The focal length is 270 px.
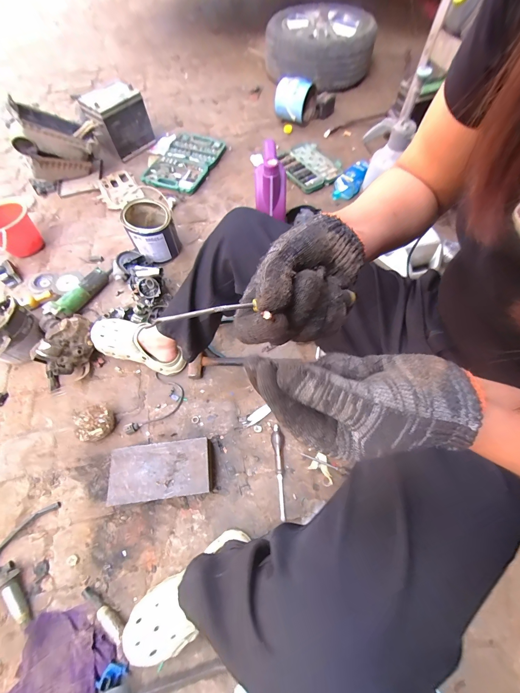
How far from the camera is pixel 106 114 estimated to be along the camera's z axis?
100.3 cm

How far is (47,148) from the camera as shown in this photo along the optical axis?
0.931 meters

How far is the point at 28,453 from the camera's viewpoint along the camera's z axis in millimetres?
680

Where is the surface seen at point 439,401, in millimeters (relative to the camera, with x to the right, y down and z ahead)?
(109, 33, 163)

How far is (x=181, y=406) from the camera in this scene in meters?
0.733

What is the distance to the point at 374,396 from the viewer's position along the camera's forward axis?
16.3 cm

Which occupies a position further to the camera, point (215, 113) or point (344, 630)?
point (215, 113)

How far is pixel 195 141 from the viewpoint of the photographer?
4.002ft

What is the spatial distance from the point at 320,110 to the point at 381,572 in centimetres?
180.2

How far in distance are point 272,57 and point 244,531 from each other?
2.129m

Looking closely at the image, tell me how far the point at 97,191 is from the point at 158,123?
19.29 inches

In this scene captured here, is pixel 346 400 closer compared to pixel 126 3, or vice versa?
pixel 346 400

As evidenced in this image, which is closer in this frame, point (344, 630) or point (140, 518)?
point (344, 630)

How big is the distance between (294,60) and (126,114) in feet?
3.091

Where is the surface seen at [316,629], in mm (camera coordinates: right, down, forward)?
(42, 210, 201)

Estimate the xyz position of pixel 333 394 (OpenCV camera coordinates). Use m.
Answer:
(0.045, 0.029, 0.165)

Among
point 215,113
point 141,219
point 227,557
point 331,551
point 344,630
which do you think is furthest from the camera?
point 215,113

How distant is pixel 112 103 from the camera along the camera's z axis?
1.007 m

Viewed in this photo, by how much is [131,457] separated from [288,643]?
527mm

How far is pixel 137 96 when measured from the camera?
3.513 feet

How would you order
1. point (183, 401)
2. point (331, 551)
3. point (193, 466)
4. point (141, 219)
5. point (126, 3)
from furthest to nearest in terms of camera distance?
point (126, 3) > point (141, 219) > point (183, 401) > point (193, 466) > point (331, 551)

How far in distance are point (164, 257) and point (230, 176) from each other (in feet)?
1.780

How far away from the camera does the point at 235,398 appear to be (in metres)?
0.750
